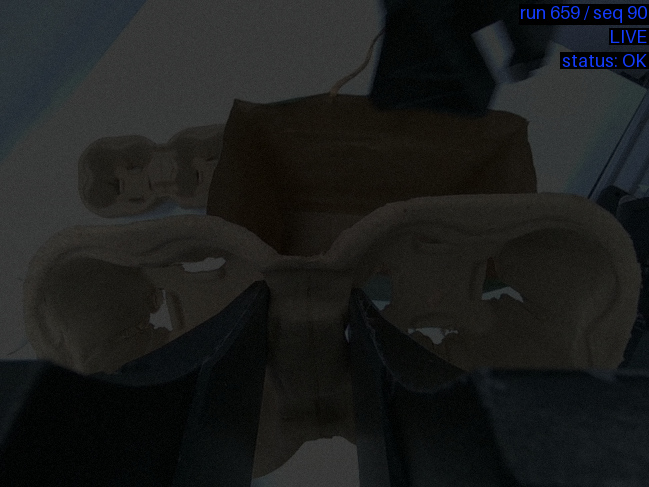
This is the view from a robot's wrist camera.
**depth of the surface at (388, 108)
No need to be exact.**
The depth is 0.23 m.

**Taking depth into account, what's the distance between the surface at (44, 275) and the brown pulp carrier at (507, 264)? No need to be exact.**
It comes to 0.17 m.

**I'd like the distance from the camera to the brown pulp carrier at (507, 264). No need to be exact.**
I'd estimate 0.15 m.

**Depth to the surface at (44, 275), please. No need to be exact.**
Maybe 0.14 m.

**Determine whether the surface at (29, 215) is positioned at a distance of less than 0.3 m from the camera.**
no

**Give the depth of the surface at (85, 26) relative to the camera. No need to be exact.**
I'd say 0.59 m.

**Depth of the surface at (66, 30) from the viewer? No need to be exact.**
Close to 0.57 m.

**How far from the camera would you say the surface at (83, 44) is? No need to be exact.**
I'd say 0.59 m.

